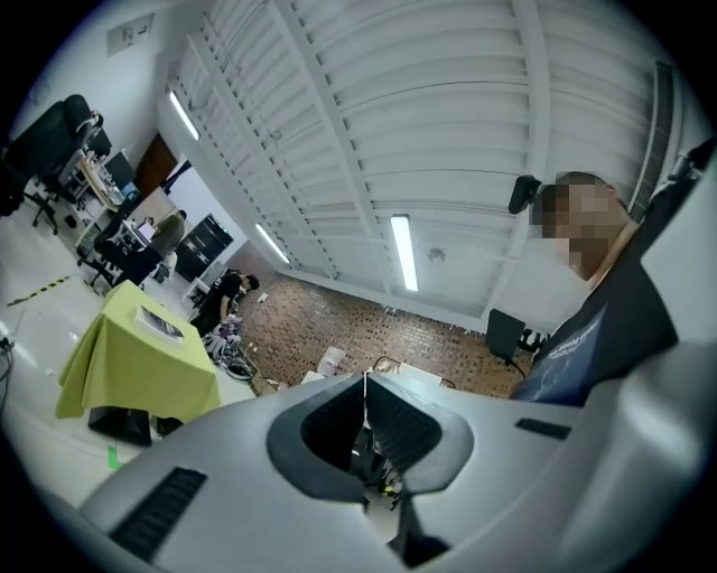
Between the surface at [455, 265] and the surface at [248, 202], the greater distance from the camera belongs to the surface at [248, 202].
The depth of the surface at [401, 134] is 1.23m.
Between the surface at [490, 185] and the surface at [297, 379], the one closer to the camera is the surface at [490, 185].
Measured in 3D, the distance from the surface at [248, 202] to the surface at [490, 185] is 4.47m.
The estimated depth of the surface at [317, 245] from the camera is 3.45m.
